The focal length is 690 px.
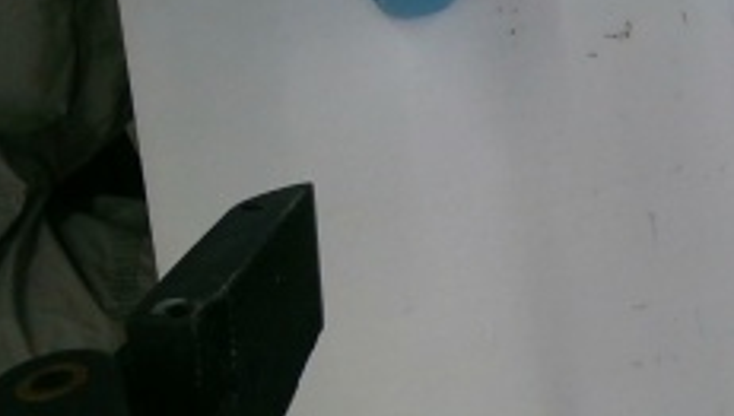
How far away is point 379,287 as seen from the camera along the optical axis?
0.329 metres

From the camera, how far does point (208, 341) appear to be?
0.237 feet

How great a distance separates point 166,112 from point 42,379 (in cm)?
28.8

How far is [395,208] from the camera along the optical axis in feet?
1.086

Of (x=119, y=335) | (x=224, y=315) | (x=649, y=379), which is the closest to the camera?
(x=224, y=315)

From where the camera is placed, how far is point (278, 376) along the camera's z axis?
0.290 ft

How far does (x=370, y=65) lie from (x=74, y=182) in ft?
0.969

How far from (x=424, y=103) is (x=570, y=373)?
0.146m

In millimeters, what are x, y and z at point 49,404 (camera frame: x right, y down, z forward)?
(-27, 17, 67)

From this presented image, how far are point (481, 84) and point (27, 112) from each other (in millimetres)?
322

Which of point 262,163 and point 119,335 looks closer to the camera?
point 262,163

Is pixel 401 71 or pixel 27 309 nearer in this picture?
pixel 401 71

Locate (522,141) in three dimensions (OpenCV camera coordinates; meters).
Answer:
(0.075, -0.032, 0.326)

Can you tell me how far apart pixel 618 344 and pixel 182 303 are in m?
0.284

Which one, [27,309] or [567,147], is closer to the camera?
[567,147]

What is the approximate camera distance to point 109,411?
6.5 cm

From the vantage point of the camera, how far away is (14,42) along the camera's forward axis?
1.599ft

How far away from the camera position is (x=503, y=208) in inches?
12.81

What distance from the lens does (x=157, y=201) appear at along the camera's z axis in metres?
0.343

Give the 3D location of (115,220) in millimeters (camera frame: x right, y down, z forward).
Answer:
(-165, 8, 496)

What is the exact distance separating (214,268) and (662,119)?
11.50 inches

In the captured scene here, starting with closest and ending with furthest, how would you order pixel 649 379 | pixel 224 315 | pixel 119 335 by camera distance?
pixel 224 315 → pixel 649 379 → pixel 119 335

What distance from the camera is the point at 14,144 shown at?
1.619 feet
